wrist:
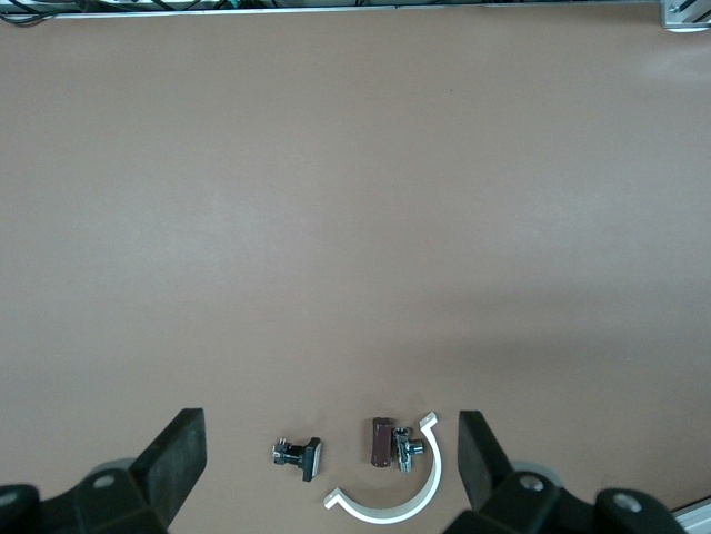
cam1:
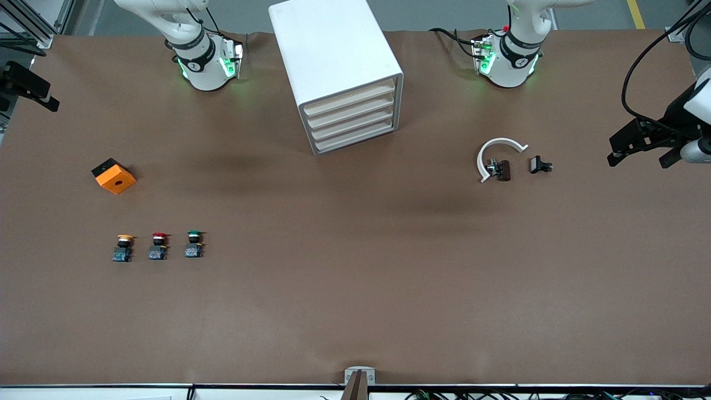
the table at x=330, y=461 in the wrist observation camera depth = 61.6 centimetres.
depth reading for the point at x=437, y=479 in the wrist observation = 59.9 centimetres.
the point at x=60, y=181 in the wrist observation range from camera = 60.2 centimetres.
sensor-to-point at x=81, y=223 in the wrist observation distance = 60.4 centimetres.
